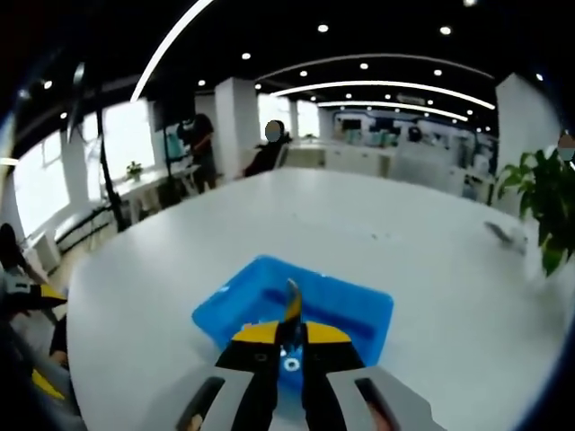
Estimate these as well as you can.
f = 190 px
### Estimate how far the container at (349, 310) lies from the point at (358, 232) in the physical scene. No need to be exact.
0.22 meters

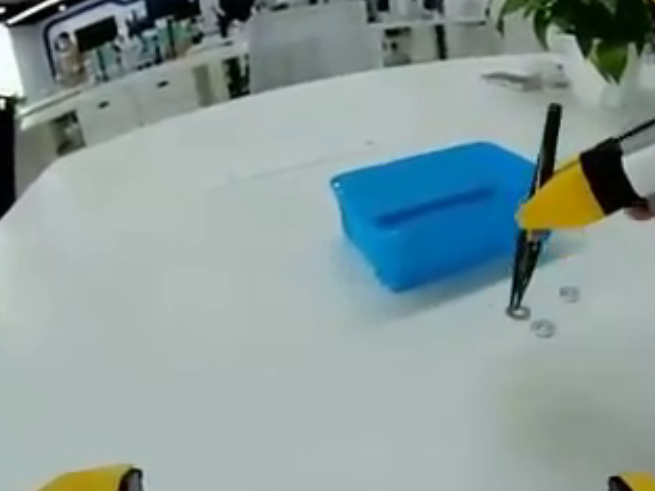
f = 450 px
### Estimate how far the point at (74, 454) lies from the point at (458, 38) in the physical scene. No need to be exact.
3.44 meters

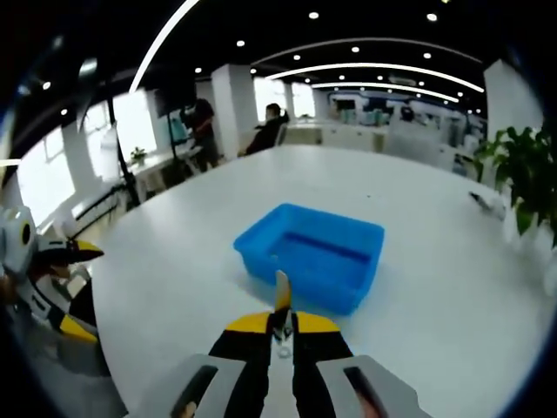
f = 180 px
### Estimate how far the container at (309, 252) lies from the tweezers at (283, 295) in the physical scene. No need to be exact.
0.19 meters

